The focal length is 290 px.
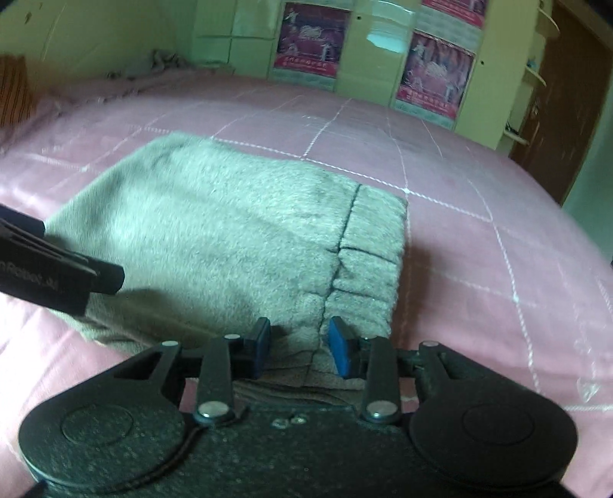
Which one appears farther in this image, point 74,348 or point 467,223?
point 467,223

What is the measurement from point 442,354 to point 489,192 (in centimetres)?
55.6

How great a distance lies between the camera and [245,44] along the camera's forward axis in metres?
1.486

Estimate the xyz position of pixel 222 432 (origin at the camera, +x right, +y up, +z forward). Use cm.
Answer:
(-1.6, -3.5, 5.2)

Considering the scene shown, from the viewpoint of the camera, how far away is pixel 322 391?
13.9cm

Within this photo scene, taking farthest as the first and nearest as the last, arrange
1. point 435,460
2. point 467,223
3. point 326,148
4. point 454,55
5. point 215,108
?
point 454,55, point 215,108, point 326,148, point 467,223, point 435,460

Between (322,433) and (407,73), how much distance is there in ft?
6.424

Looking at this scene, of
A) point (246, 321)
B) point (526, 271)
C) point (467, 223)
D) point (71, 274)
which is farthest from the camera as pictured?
point (467, 223)

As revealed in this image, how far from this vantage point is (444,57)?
1.273 metres

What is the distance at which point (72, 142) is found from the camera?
402 mm

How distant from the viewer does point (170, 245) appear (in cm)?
18.2

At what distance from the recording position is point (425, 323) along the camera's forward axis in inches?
8.50

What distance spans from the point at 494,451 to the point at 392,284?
0.442 ft

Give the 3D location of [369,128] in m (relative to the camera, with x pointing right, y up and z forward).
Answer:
(0.166, 0.339, 0.635)

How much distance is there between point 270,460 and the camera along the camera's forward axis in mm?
45

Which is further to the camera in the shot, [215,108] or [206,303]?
[215,108]

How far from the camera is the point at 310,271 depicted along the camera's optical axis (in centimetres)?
17.0

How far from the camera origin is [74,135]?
1.391ft

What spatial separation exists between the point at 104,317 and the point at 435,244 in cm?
31.3

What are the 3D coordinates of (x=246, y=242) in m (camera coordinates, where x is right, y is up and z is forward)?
(-0.035, 0.016, 0.183)

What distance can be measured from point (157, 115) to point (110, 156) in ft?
0.708

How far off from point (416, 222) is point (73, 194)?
17.11 inches

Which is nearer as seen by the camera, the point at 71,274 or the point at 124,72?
the point at 71,274
